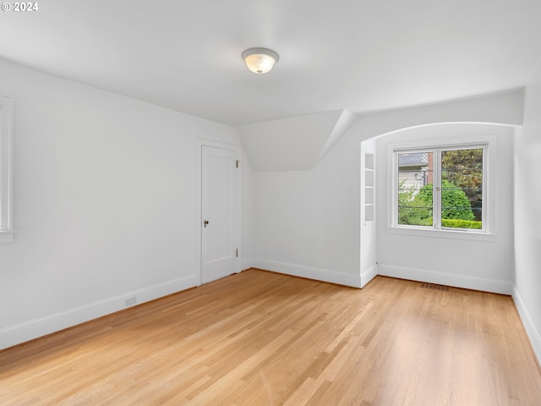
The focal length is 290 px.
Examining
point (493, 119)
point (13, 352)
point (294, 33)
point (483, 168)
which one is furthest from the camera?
point (483, 168)

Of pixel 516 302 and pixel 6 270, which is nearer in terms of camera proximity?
pixel 6 270

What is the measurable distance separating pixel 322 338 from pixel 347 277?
1.73 metres

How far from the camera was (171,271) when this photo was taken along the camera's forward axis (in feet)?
13.0

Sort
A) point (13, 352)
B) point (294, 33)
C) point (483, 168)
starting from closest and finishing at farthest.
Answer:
point (294, 33) → point (13, 352) → point (483, 168)

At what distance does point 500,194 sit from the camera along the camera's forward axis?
13.0 feet

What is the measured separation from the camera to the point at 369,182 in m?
4.83

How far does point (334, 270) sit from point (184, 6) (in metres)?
3.86

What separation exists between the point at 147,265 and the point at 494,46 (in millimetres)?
4143

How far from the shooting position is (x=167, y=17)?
186 cm

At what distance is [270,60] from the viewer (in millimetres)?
2332

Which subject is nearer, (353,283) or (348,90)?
(348,90)

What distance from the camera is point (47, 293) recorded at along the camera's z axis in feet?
9.20

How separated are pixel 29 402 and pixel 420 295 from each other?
4180mm

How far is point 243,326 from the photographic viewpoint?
3023mm

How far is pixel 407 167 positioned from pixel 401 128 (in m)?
1.04

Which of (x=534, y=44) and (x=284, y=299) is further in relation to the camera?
(x=284, y=299)

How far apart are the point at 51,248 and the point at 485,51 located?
4.26m

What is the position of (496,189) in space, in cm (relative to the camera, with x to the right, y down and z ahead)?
(314, -19, 397)

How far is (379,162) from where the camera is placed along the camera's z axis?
489cm

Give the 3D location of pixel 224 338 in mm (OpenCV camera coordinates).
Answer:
(-443, 1304, 2754)

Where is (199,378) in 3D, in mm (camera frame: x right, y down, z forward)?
(-536, 1315, 2148)

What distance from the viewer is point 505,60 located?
247 centimetres
